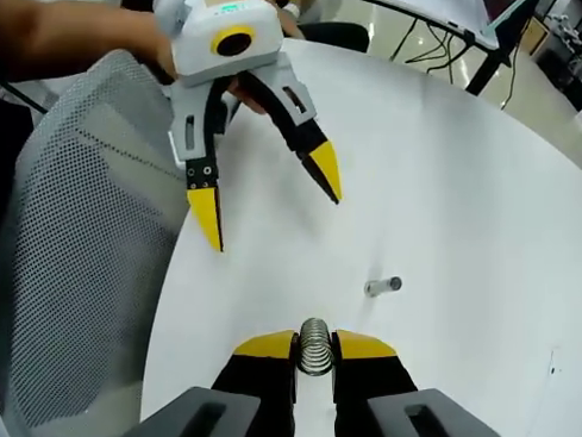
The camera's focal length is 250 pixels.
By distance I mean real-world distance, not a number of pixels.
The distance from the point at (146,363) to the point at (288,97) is 11.4 inches.
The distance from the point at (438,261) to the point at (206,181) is 9.7 inches.
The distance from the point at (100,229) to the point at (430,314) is 13.6 inches.
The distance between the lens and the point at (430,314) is 8.8 inches.
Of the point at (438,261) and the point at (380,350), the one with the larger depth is the point at (438,261).
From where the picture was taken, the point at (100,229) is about 7.7 inches away.
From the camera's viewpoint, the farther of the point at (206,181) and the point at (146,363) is the point at (146,363).
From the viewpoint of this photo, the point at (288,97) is 7.0 inches away.
